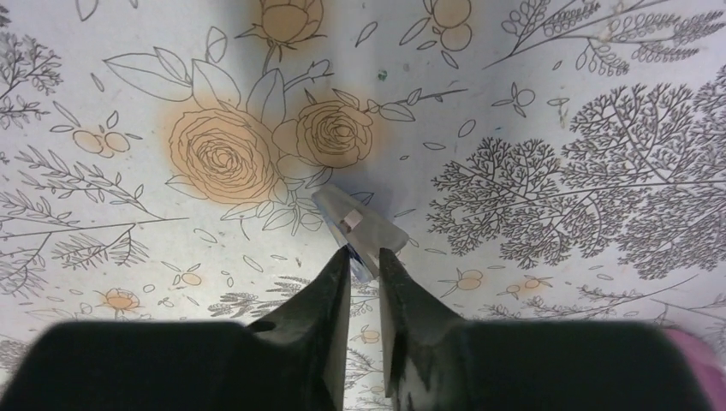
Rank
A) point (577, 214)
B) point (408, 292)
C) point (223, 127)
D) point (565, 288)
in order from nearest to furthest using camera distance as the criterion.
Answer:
1. point (408, 292)
2. point (223, 127)
3. point (577, 214)
4. point (565, 288)

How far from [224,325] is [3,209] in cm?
18.1

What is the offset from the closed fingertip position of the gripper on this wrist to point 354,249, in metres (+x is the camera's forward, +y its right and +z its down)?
(-0.005, -0.004, -0.003)

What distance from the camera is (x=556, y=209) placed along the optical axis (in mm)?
147

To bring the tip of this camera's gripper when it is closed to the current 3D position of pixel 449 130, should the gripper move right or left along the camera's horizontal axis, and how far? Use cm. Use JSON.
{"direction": "right", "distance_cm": 2.9}

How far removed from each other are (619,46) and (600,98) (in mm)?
16

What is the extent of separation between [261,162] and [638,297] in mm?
190

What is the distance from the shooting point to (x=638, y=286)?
177mm

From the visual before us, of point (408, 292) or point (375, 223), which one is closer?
point (408, 292)

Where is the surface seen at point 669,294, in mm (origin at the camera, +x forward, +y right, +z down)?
(180, 149, 42)

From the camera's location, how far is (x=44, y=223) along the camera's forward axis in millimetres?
157

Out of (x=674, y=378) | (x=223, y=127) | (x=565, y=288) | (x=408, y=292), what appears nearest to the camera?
(x=674, y=378)

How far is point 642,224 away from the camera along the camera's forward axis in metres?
0.151

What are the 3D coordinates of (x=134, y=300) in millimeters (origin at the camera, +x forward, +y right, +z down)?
(192, -121, 48)

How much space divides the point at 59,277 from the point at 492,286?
21.3 cm

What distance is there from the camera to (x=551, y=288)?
0.589 ft

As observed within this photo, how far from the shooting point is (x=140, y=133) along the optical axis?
0.419 feet

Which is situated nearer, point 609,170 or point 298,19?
point 298,19

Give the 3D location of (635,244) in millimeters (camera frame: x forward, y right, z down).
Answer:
(159, 116, 15)

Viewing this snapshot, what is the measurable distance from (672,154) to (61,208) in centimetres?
23.6

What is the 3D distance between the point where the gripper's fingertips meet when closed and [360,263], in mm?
4

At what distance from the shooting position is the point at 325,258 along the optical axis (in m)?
0.168

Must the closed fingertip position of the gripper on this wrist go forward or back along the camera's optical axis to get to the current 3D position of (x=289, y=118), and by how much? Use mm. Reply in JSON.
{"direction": "back", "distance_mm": 26}

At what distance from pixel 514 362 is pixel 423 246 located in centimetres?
13.1

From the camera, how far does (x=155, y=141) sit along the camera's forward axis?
0.130 metres

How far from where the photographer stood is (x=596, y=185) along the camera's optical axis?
0.455 ft

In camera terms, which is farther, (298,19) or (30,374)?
(298,19)
